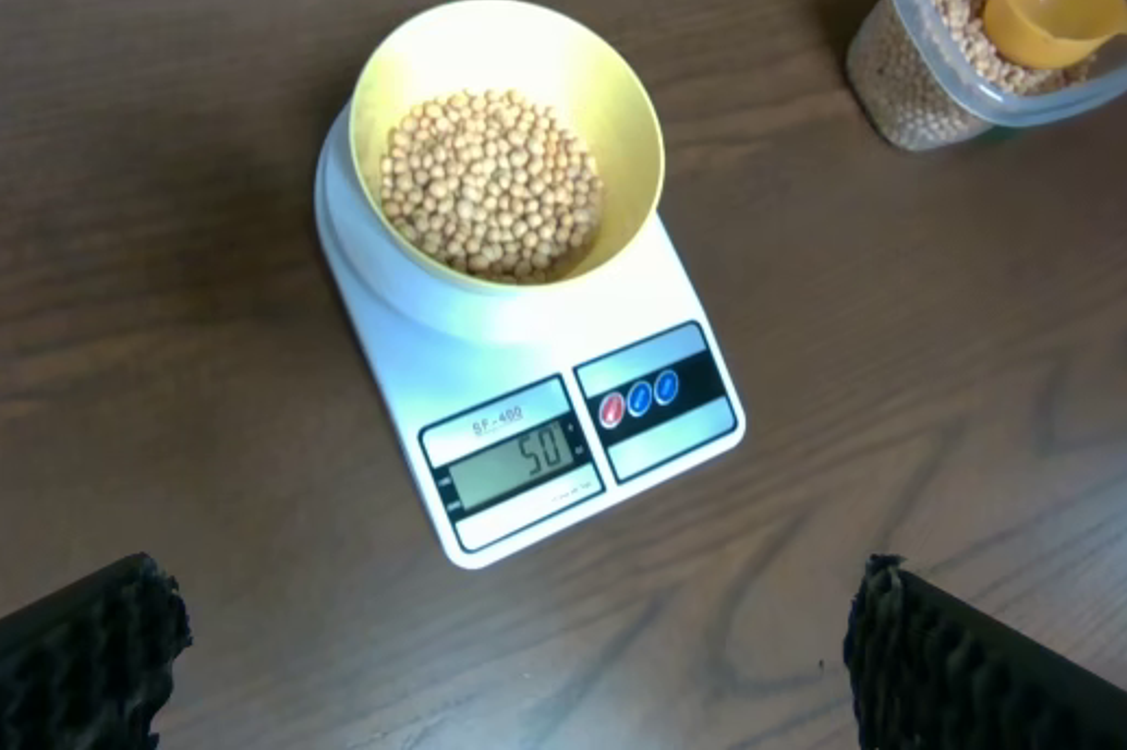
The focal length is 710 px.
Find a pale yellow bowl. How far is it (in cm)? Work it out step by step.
Location: (485, 42)
Endpoints: (419, 15), (590, 271)
Apparent size = √((590 - 419)² + (271 - 15)²) = 308 px
Physical size ≈ 11.6 cm
Depth = focal length × physical size / apparent size = 710 × 11.6 / 308 = 26.7 cm
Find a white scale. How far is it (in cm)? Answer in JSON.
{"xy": [563, 400], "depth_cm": 30.7}
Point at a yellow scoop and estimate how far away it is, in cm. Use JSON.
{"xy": [1056, 11], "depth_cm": 38.6}
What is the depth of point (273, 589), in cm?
28.3
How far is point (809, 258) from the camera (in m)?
0.381
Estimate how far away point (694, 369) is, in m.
0.327
